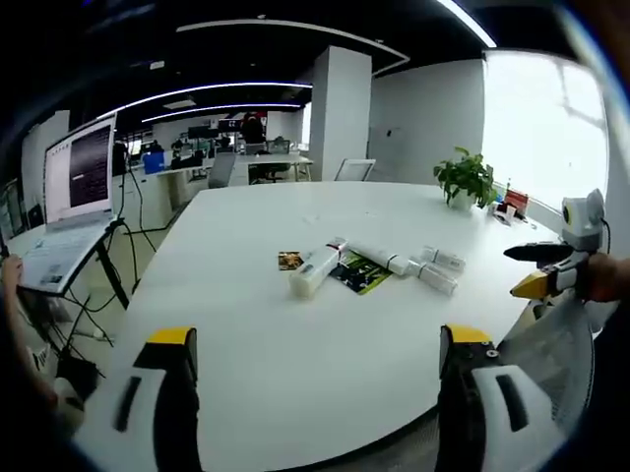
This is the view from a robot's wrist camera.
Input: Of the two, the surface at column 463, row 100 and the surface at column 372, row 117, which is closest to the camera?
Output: the surface at column 463, row 100
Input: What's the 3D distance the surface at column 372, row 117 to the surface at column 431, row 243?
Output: 374 centimeters
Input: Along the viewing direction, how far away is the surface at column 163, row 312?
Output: 27 centimeters
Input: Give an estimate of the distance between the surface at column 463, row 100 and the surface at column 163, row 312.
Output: 322 centimeters
